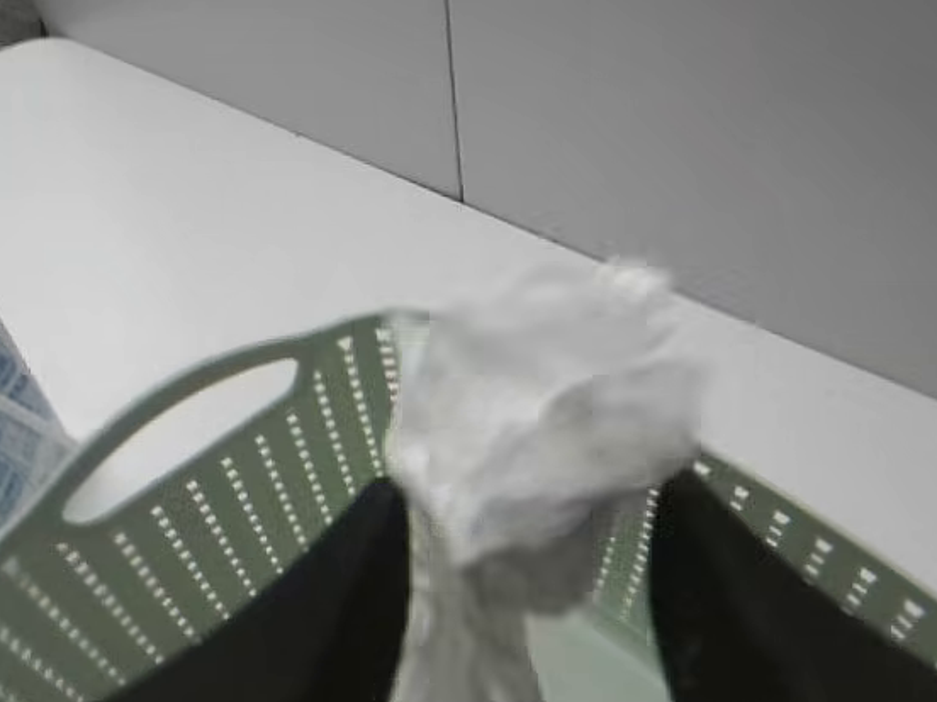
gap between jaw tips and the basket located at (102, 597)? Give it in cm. 14.9
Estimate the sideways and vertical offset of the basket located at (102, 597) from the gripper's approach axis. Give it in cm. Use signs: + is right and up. -10.9, -6.9
